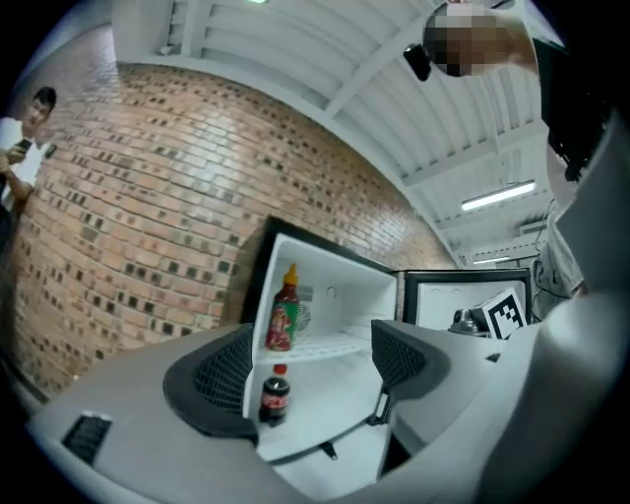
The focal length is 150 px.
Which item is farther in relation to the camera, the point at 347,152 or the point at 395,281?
the point at 347,152

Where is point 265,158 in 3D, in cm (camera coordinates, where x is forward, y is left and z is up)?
(77.6, 27.9, 53.3)

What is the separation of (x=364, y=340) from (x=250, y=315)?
1.297ft

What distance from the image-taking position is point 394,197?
1.62 metres

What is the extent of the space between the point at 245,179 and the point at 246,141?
282 mm

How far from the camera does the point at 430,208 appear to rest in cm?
237.9

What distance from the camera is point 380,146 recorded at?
5.349 ft

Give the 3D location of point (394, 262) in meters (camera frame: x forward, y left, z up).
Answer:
(1.347, -0.795, -0.127)

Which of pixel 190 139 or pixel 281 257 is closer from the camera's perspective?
pixel 281 257

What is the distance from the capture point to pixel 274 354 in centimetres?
23.7

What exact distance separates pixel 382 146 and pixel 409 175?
65.3 cm

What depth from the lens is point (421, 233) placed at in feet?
6.52

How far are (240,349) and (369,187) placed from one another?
154.2 cm

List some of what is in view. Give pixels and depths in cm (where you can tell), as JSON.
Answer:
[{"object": "tall red sauce bottle", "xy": [283, 310], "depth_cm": 27.6}, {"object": "wire shelf", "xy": [335, 346]}, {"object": "small cola bottle", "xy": [274, 395]}]

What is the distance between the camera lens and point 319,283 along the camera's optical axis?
51.0 centimetres

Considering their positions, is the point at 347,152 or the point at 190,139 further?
the point at 347,152

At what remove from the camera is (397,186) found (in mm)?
1752

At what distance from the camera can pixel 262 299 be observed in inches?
7.53
